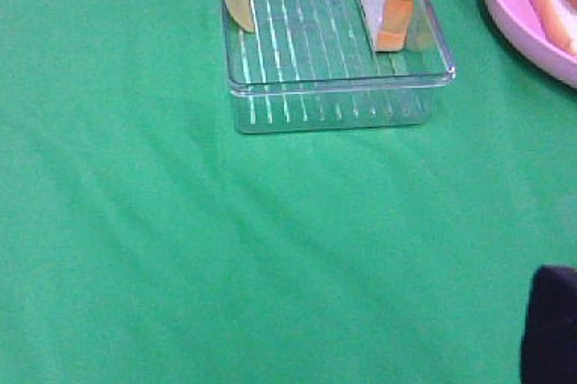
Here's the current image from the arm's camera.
fingertips to the tray at (272, 83) ... 32.8 cm
